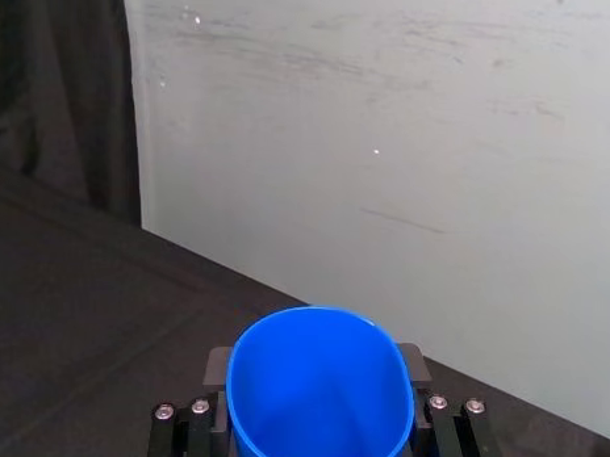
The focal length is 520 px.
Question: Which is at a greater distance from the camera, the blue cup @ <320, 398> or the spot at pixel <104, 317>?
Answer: spot at pixel <104, 317>

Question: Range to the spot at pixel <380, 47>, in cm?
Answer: 63.5

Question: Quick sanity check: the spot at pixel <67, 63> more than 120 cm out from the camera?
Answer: No

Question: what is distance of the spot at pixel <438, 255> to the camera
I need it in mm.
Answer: 700

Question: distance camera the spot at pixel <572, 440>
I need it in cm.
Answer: 34.8

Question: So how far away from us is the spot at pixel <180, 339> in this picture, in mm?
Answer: 406

